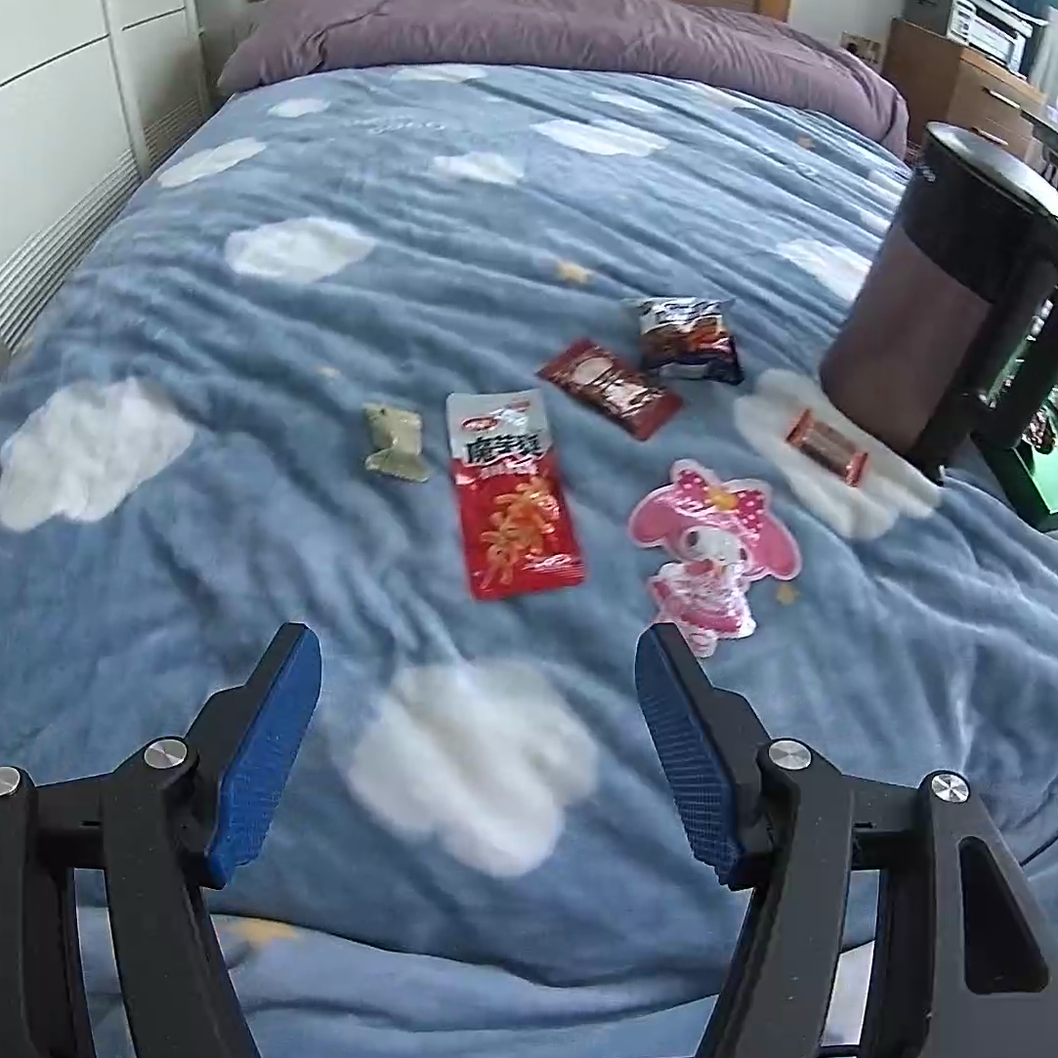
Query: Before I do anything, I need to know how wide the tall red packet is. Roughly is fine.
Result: 6cm.
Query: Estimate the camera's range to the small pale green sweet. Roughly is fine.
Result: 35cm.
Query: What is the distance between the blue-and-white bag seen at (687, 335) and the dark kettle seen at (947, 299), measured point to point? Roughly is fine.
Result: 19cm.
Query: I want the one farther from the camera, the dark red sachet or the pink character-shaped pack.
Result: The dark red sachet.
